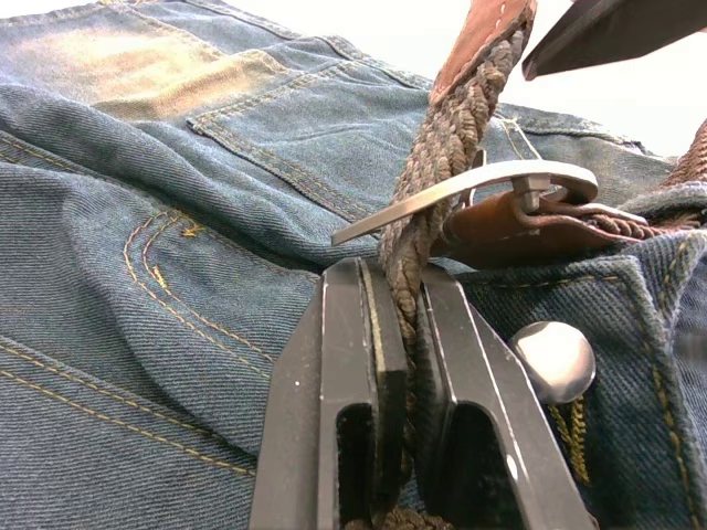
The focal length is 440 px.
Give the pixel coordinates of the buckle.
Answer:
[475,186]

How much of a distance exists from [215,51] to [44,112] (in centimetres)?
16.6

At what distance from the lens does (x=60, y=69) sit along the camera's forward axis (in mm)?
273

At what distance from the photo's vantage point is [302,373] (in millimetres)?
61

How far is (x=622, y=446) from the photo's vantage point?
0.248ft

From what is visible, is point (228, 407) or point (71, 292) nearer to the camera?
point (228, 407)

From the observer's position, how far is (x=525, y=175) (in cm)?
7.6

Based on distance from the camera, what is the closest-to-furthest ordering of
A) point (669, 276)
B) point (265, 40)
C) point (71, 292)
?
point (669, 276)
point (71, 292)
point (265, 40)

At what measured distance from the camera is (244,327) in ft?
0.429

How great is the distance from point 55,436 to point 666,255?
0.481ft

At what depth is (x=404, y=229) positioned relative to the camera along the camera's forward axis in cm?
7.7

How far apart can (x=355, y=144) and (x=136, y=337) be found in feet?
0.519

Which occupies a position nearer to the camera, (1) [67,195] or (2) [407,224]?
(2) [407,224]

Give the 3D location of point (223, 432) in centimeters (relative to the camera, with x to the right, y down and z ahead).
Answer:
(-3.3, 4.3, 11.1)

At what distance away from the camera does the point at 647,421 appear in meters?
0.073

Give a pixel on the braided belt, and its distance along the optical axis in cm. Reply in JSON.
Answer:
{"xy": [441, 142], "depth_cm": 7.9}

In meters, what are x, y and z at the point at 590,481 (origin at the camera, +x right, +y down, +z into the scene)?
(0.046, 0.042, 0.083)

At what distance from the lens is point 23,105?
18.5cm

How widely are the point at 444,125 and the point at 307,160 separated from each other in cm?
14.8
